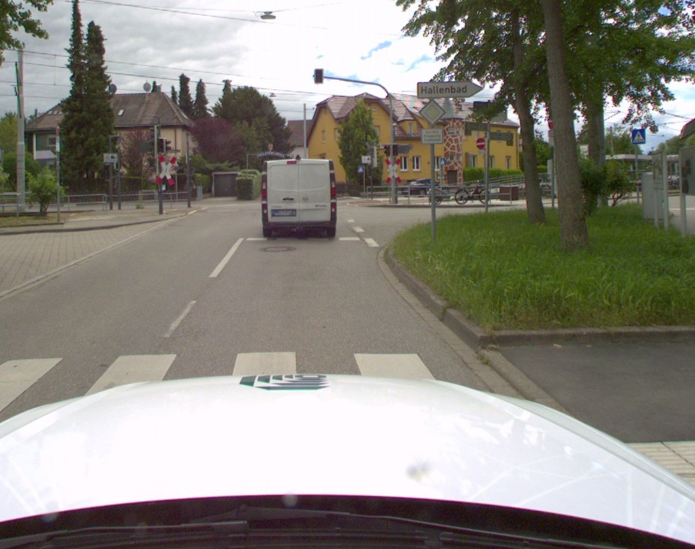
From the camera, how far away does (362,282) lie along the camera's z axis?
308 inches

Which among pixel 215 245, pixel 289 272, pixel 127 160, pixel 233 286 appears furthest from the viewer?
pixel 127 160

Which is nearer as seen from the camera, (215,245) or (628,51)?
(215,245)

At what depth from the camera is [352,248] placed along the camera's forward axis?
11226 millimetres

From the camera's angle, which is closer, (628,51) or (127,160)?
(628,51)

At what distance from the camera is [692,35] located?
12.5 meters

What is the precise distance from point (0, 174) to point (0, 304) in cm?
1279

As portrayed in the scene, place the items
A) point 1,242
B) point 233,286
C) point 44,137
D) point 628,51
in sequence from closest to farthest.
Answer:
point 233,286 → point 628,51 → point 1,242 → point 44,137

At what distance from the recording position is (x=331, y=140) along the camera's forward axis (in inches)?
2181

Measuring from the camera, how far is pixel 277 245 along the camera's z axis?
37.5ft

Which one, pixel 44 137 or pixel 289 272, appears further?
pixel 44 137

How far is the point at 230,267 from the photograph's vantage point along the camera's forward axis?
8822 mm

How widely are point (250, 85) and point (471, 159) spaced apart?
2855 centimetres

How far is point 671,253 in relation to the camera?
7.76 meters

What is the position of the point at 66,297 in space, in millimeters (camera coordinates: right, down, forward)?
(-3783, 324, 6816)

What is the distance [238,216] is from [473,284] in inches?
611

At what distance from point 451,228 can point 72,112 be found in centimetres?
3706

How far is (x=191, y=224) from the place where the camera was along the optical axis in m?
17.2

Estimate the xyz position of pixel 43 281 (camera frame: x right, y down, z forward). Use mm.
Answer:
(-4883, 141, 8050)

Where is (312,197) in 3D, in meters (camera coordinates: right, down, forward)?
(-0.87, -1.78, 12.34)

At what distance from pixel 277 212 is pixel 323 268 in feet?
12.7

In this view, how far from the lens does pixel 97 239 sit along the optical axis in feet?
43.6

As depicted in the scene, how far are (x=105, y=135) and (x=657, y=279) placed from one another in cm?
4292
